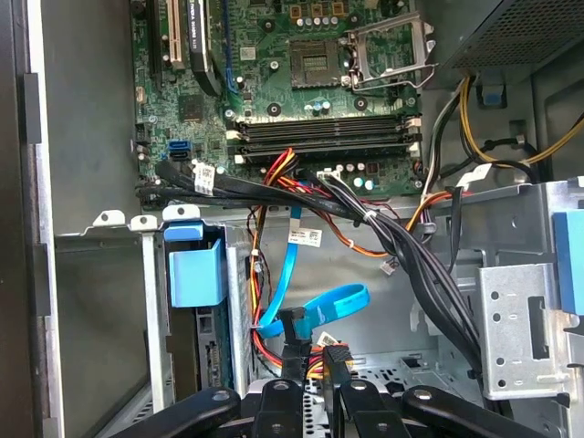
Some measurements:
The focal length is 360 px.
- Find the distance between the surface at (498, 332) and the camera.
- about 16 cm
- Work out how far the surface at (46, 36) is from the camera's viewpoint.
- about 19 cm
- Work out how far the surface at (183, 322) is from the camera's viewpoint.
- about 17 cm
- Please tell me the depth of the surface at (551, 380) as seen from the camera.
- about 16 cm
- Is it the surface at (422, 259) or the surface at (449, 204) that's closer to the camera?
- the surface at (422, 259)
- Give me the depth of the surface at (525, 22).
- about 22 cm
- How far is the surface at (449, 204) away from the surface at (525, 22)?
- about 12 cm
